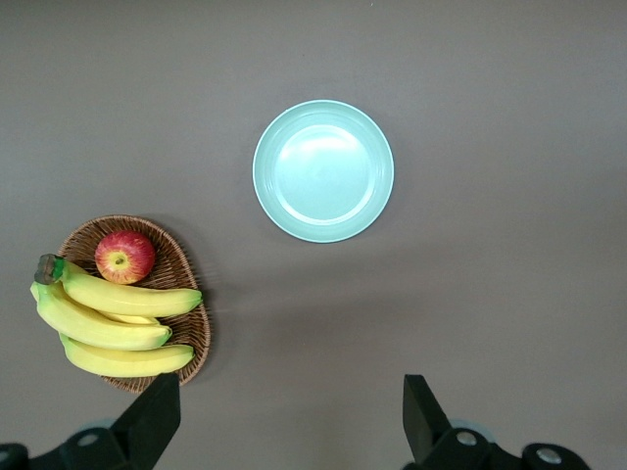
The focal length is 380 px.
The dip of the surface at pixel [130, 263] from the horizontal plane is 29 deg.
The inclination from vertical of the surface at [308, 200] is 88 deg.
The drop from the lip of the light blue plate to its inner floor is 16 mm.
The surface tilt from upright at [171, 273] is 75 deg.
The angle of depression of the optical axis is 82 deg.
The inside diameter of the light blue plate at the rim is 184 mm.
